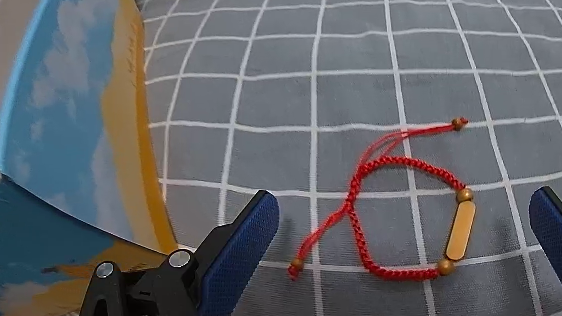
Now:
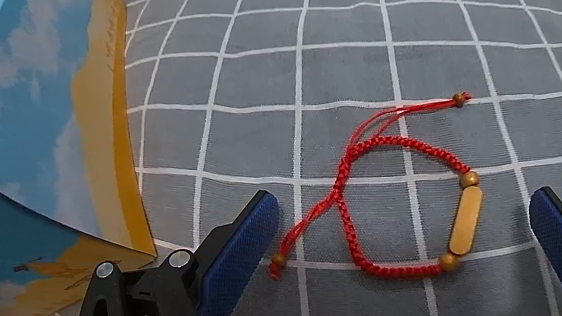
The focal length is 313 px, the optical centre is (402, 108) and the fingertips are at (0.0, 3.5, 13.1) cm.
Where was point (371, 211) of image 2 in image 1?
[379, 221]
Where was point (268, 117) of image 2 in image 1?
[286, 137]
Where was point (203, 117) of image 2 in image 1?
[226, 135]
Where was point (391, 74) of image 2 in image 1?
[397, 100]
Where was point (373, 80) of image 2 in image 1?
[380, 105]
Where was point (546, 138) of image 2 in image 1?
[535, 158]
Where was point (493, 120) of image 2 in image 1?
[488, 143]
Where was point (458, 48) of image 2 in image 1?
[458, 76]
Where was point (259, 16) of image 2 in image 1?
[275, 41]
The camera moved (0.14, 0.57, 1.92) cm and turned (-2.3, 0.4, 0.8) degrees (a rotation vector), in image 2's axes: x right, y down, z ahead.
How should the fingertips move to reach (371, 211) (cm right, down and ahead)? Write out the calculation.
Same point in image 1: (379, 221)
Lens distortion: small
With the camera's turn undone = (379, 221) rotated by (2.3, -0.4, -0.8) degrees = (379, 207)
Shift in x = 379 - 371 = 8 px, too small to triangulate
Estimated depth ≈ 12.4 cm
Right of the camera = (x - centre x) × depth / focal length = (371 - 402) × 12.4 / 313 = -1.2 cm
Down from the camera = (y - centre y) × depth / focal length = (211 - 108) × 12.4 / 313 = 4.1 cm
From the fingertips = (right, down, depth) - fingertips = (-1.2, 4.1, 12.4) - (0.0, 3.5, 13.1) = (-1.2, 0.6, -0.7) cm
If I closed now, would that point be between the fingertips? yes
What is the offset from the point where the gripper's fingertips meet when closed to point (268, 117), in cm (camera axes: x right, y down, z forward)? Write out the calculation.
Same point in image 1: (286, 137)
Lens distortion: too large to triangulate
Estimated depth ≈ 14.2 cm
Right of the camera ≈ -6.5 cm
Down from the camera ≈ 0.4 cm
From the fingertips = (right, down, depth) - fingertips = (-6.5, 0.4, 14.2) - (0.0, 3.5, 13.1) = (-6.5, -3.1, 1.1) cm
If I closed now, would that point be between the fingertips? no
